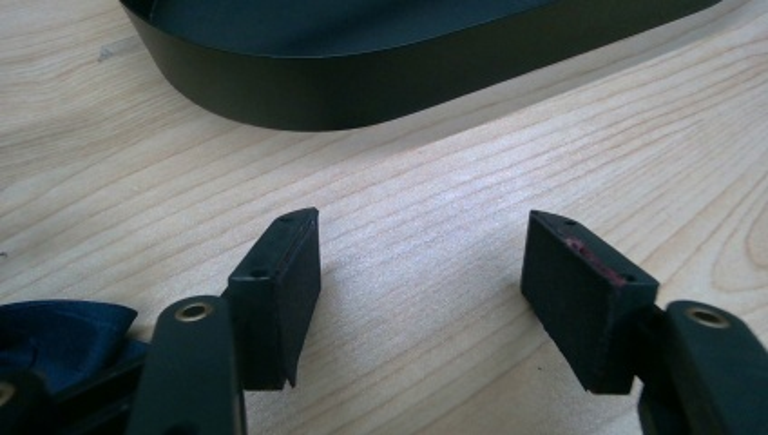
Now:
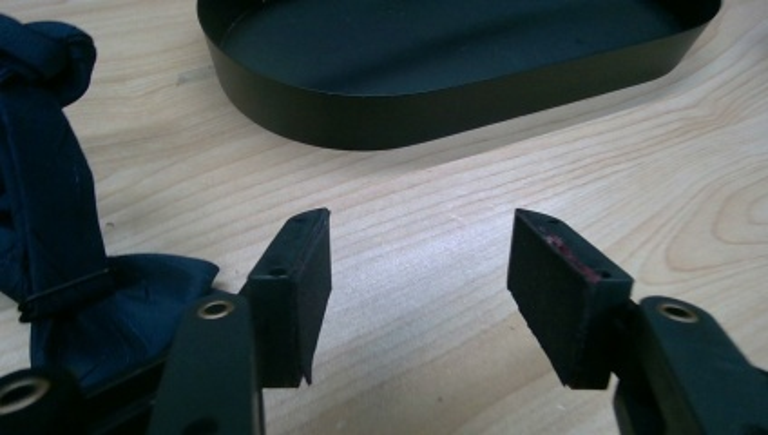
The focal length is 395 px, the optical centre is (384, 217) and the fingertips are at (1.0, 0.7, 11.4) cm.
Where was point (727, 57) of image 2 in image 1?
out of view
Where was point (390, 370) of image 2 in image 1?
out of view
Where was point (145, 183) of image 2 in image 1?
[52, 195]
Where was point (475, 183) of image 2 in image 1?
[481, 165]
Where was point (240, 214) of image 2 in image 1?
[173, 229]
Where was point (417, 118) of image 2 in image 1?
[400, 82]
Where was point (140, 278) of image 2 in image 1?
[27, 335]
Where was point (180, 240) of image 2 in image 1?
[93, 270]
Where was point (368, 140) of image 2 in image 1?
[340, 116]
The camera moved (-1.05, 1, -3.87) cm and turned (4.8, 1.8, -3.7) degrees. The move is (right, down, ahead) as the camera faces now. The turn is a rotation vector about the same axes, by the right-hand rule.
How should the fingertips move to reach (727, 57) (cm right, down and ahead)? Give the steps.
In image 1: out of view, so can't triangulate
Depth by eye ~ 24.3 cm
Right of the camera ~ 21.3 cm
Down from the camera ~ -10.0 cm
From the fingertips = (right, down, depth) - fingertips = (21.3, -10.0, 24.3) - (1.0, 0.7, 11.4) = (20.3, -10.7, 12.9) cm
Between the fingers? no
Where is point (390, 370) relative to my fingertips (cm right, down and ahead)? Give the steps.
In image 1: out of view, so can't triangulate
Depth by eye ~ 12.2 cm
Right of the camera = (x - centre x) * depth / focal length = (390 - 384) * 12.2 / 395 = 0.2 cm
Down from the camera = (y - centre y) * depth / focal length = (370 - 217) * 12.2 / 395 = 4.7 cm
From the fingertips = (right, down, depth) - fingertips = (0.2, 4.7, 12.2) - (1.0, 0.7, 11.4) = (-0.8, 4.0, 0.8) cm
Between the fingers? no
